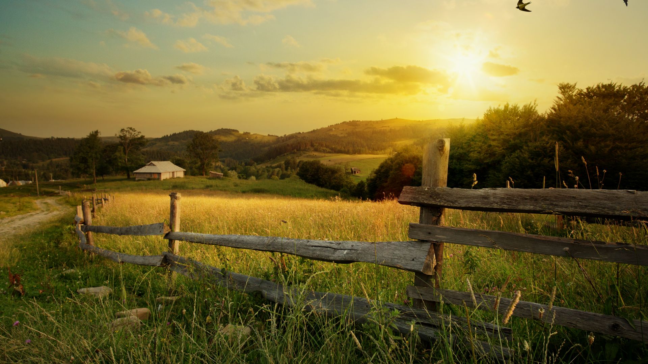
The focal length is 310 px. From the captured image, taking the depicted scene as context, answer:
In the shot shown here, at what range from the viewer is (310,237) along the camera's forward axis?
6.10 meters

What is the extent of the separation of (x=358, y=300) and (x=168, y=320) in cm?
234

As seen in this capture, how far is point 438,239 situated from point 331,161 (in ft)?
239

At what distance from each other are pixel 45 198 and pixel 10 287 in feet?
125

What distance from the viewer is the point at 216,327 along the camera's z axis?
2.71 meters

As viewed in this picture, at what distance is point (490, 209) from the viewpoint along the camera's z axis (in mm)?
2449

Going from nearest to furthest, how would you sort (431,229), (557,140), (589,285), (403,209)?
(431,229) → (589,285) → (403,209) → (557,140)

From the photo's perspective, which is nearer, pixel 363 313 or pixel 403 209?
pixel 363 313

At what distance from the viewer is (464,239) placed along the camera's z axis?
98.3 inches

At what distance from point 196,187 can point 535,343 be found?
1694 inches

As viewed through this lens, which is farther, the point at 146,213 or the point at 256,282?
the point at 146,213

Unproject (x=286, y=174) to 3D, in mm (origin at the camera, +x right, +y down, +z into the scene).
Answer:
(-8410, -1682, 68562)

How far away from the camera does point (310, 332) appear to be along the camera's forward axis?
112 inches

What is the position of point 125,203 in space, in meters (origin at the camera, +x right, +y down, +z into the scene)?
(-11.12, 1.20, 17.36)

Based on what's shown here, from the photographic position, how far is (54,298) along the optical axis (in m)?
3.85

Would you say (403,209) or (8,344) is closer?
(8,344)

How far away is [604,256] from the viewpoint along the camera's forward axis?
6.95ft

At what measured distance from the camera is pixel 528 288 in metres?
3.58

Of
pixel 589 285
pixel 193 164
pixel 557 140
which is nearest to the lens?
pixel 589 285

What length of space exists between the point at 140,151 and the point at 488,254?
241ft

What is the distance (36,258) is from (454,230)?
9.48 meters

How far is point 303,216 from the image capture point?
32.3 ft

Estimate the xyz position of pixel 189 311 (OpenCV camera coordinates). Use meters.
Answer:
(-1.60, 1.54, 3.66)
